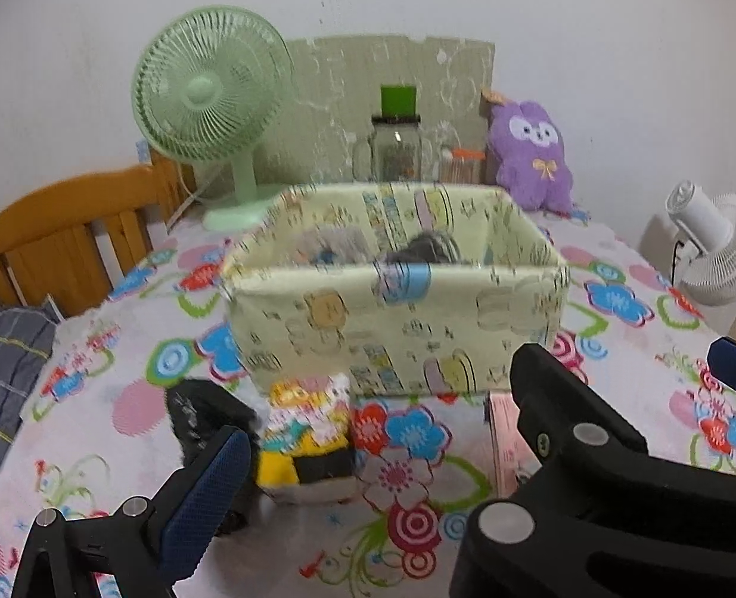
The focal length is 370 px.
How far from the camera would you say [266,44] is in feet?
1.140

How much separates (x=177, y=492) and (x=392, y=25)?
2.200 ft

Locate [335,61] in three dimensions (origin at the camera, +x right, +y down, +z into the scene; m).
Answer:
(-0.064, -0.408, 0.533)

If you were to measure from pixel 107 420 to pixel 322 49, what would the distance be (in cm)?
60.7

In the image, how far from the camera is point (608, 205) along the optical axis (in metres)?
0.669

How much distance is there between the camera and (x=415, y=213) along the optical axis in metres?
0.310

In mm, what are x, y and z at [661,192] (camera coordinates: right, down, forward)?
(689, -273, 641)

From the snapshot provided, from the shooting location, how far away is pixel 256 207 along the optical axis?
0.524 metres

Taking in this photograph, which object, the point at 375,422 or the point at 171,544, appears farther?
the point at 375,422

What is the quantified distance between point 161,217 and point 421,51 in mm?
584

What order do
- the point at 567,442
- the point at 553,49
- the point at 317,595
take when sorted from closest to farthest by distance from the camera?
the point at 567,442, the point at 317,595, the point at 553,49

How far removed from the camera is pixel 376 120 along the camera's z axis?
1.571ft

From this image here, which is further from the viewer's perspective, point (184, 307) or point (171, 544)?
point (184, 307)

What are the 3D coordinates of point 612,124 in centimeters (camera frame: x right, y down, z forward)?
(49.1, -37.3, 57.0)

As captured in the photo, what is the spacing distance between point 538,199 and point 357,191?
347 millimetres

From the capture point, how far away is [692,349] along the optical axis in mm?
246

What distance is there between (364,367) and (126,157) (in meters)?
0.698

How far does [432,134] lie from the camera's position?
1.992 feet

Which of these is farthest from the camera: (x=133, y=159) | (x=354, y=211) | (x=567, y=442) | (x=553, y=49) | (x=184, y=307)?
(x=133, y=159)

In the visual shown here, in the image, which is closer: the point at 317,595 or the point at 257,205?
the point at 317,595

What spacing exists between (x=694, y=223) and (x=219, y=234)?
86.1cm

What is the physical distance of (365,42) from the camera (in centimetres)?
51.4

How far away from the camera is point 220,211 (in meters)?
0.529
